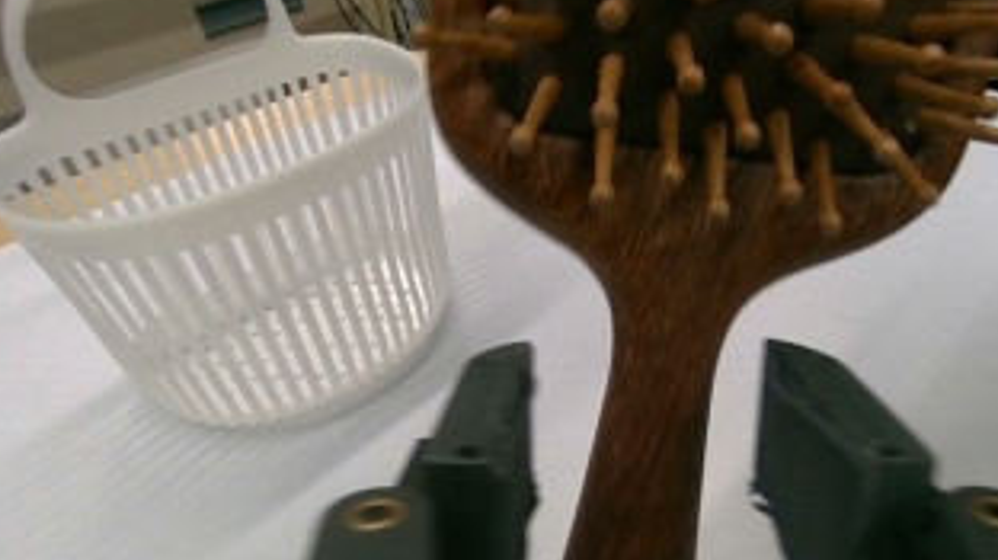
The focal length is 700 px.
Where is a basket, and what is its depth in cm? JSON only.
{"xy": [225, 248], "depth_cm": 19.2}
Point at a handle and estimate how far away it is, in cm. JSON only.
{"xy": [650, 420], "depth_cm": 9.0}
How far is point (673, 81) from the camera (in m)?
0.097
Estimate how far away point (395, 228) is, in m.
0.233
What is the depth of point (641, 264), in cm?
10.5
